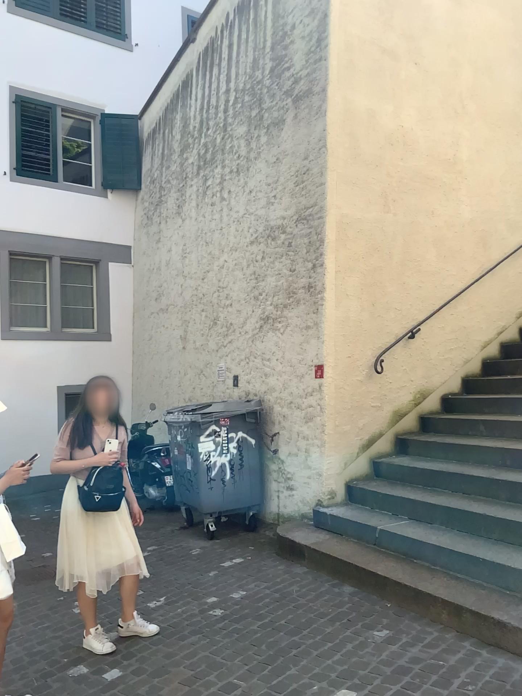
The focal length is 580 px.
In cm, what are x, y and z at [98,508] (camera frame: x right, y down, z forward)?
(-101, 100, 358)

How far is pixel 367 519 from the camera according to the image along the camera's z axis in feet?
14.9

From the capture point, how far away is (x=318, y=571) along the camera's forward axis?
433cm

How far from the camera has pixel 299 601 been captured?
383 cm

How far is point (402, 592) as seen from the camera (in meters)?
3.74

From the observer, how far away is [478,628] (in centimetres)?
316

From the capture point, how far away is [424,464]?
492 cm

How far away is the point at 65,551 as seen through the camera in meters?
3.39

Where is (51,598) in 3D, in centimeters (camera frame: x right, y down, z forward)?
(-160, 192, 442)

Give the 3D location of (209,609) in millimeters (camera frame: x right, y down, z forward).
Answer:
(-350, 1745, 3854)

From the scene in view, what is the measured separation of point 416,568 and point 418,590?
0.24 m

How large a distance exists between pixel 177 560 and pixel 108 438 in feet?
6.27

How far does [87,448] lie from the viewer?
3.51 meters

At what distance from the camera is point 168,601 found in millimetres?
4059
